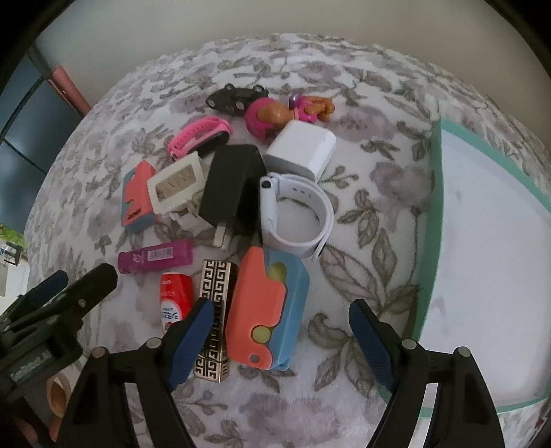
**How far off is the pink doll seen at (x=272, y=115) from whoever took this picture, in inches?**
Roughly 5.7 in from the viewpoint.

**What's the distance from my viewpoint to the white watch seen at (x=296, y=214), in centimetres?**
Maybe 15.2 cm.

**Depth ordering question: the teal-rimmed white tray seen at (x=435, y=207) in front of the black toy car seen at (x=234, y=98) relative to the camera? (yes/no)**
yes

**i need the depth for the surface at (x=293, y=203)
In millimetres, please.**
Looks like 156 mm.

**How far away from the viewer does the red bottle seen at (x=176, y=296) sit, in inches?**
I'd estimate 5.0 in.

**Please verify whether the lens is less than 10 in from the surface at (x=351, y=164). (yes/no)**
yes

